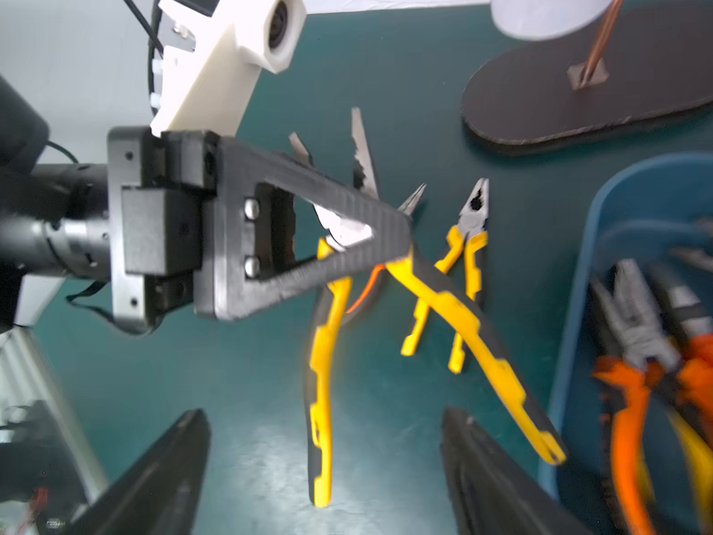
Q1. Tell me the gap between the fingertips and the blunt yellow pliers @ <468, 235>.
A1. 25.1 centimeters

